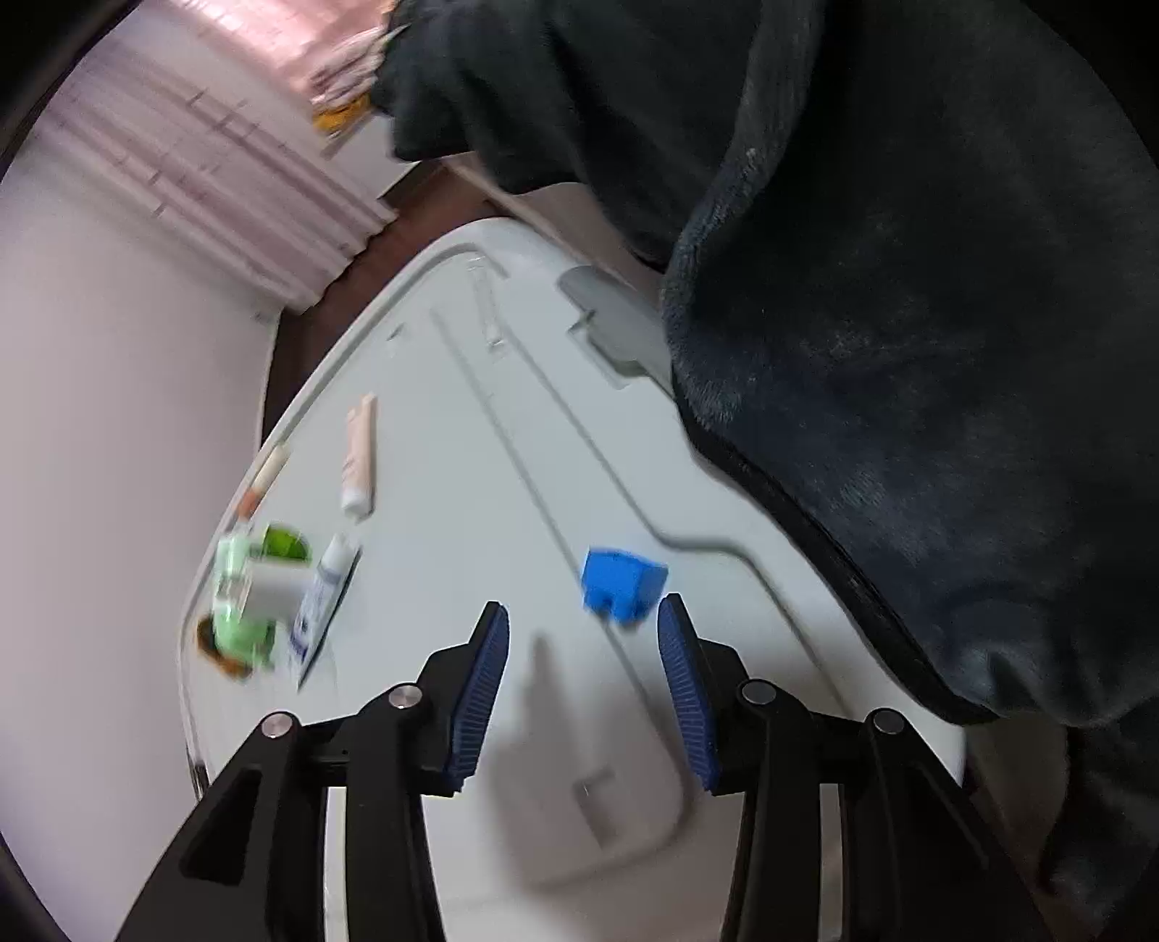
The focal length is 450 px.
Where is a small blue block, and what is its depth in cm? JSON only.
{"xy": [621, 583], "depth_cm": 12.5}
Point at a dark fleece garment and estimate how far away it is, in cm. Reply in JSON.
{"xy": [899, 211], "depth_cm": 5.1}
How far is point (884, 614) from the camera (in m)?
0.09
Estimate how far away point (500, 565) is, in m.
0.17
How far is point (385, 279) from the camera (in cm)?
122.2
